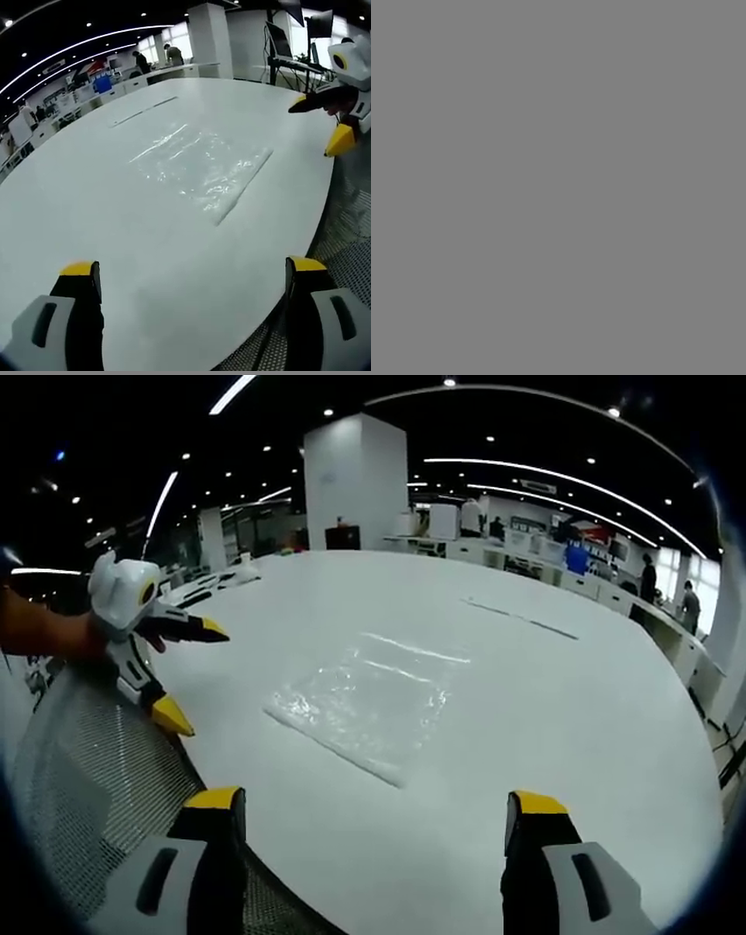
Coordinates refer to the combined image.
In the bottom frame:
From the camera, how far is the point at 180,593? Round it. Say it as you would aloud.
three feet
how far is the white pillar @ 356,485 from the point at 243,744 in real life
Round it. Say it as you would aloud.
nine feet
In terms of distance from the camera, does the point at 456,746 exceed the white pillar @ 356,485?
no
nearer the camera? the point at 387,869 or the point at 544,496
the point at 387,869
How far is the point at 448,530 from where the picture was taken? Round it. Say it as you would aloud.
six feet
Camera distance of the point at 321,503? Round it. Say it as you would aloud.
seven feet
